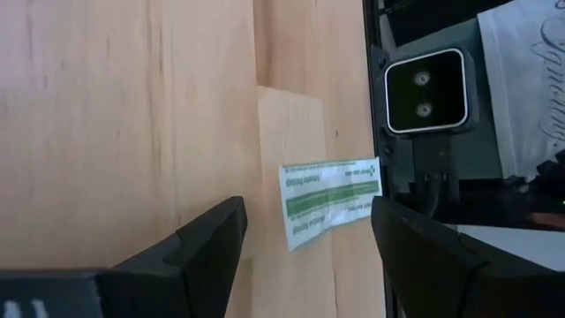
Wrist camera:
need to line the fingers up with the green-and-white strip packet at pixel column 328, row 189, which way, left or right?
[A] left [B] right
B
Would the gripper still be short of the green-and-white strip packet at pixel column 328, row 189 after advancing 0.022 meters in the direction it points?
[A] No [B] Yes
B
